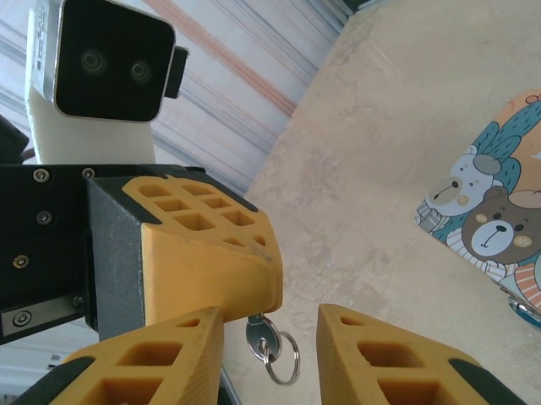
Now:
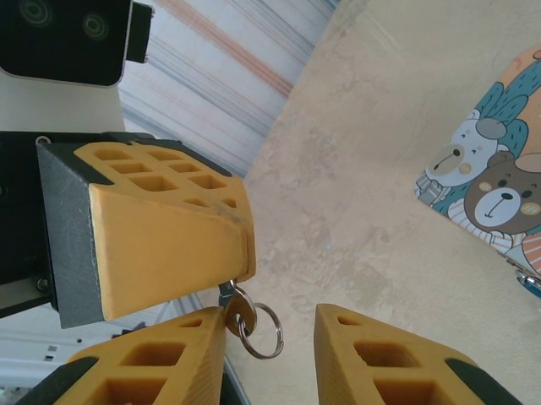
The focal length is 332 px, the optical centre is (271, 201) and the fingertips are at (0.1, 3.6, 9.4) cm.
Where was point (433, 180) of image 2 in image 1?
[432, 209]
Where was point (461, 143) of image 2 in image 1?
[460, 175]
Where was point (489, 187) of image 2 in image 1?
[485, 219]
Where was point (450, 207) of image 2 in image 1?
[448, 236]
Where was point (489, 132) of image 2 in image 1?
[485, 168]
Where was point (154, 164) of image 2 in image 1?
[190, 199]
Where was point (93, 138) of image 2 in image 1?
[132, 171]
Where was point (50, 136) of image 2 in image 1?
[94, 168]
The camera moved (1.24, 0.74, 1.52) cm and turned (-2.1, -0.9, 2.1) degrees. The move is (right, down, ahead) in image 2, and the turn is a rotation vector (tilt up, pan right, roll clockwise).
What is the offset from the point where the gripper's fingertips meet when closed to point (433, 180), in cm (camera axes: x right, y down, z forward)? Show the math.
Match in image 1: (432, 209)
Lens distortion: small
Without the rotation = (432, 209) rotated by (2.1, 0.9, -2.1) degrees = (438, 191)
Disparity in y = 191 - 180 = 11 px
Pixels from centre = 191 - 201 = -10 px
Depth = (focal length × move down - pixels from centre × move ahead) / disparity = (332 × 0.74 - (-10) × 1.52) / 11 = (245.68 - (-15.2)) / 11 = 260.88 / 11 = 23.7 cm
Right of the camera = (x - centre x) × depth / focal length = (433 - 271) × 23.7 / 332 = 11.6 cm
Down from the camera = (y - centre y) × depth / focal length = (180 - 201) × 23.7 / 332 = -1.5 cm
From the fingertips = (right, down, depth) - fingertips = (11.6, -1.5, 23.7) - (0.1, 3.6, 9.4) = (11.5, -5.1, 14.3) cm
Between the fingers? no
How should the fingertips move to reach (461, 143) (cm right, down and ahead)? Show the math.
Match in image 1: (460, 175)
Lens distortion: small, but the parallax is too slight for a reliable depth
Depth ≈ 23.3 cm
Right of the camera ≈ 13.5 cm
Down from the camera ≈ -4.2 cm
From the fingertips = (right, down, depth) - fingertips = (13.5, -4.2, 23.3) - (0.1, 3.6, 9.4) = (13.4, -7.8, 13.9) cm
Between the fingers? no
